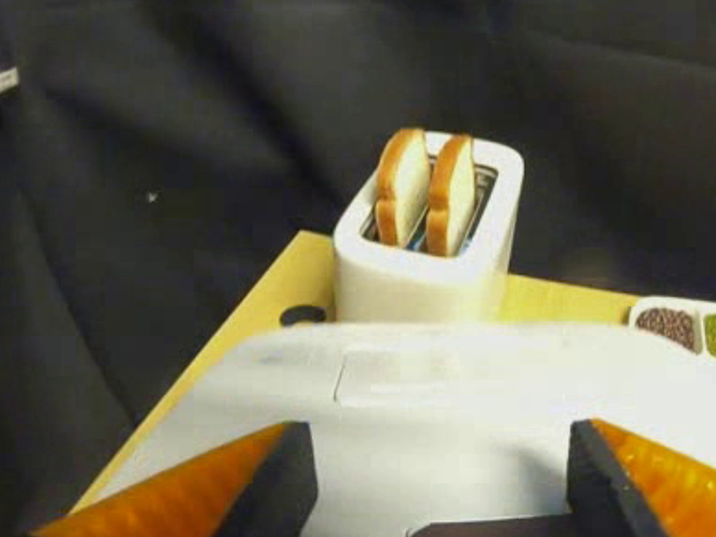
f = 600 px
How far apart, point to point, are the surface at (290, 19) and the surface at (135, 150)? 30.3 centimeters
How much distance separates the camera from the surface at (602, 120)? 51.7 centimeters
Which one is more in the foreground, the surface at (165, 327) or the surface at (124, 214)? The surface at (124, 214)
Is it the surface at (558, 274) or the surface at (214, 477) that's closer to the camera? The surface at (214, 477)
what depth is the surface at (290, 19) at 54.2 centimeters
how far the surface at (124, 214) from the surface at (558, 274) 58.4 centimeters
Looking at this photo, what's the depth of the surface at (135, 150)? 71.7 centimeters
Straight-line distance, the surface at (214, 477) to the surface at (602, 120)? 51.8 centimeters
